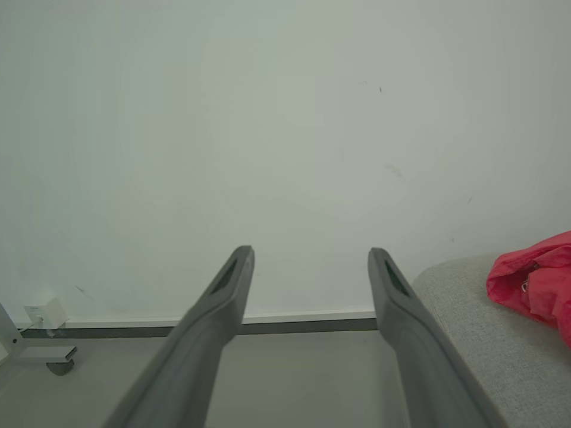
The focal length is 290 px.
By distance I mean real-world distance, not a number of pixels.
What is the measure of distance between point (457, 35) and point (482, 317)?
492 mm

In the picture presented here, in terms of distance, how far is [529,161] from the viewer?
54.9cm

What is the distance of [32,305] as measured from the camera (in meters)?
0.890

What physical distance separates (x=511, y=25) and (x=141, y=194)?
832 mm

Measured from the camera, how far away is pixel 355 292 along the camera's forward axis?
73.0 centimetres

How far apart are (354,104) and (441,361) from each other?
0.586 m

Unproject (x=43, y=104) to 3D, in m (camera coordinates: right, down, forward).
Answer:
(-0.539, -0.243, 0.709)

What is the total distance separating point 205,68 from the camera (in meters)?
0.615

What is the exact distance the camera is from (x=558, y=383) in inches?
7.97

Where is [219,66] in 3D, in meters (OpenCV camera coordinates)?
(-0.128, -0.288, 0.609)

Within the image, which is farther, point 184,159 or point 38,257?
point 38,257

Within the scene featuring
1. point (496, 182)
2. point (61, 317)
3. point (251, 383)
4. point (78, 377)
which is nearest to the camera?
point (496, 182)

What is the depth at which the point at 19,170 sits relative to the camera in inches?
30.89

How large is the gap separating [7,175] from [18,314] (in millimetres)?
484

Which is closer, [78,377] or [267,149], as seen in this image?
[267,149]

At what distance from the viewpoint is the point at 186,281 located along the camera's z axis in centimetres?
81.2

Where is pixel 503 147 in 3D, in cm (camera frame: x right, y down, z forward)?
(43.7, -13.5, 55.1)

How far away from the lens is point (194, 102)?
64.2cm

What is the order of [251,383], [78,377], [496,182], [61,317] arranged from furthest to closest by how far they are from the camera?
1. [61,317]
2. [78,377]
3. [251,383]
4. [496,182]

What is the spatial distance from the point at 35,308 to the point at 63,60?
0.696 metres

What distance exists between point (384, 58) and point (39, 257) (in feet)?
3.370

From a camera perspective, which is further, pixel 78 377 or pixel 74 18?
pixel 78 377

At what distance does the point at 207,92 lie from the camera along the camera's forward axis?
0.631 meters
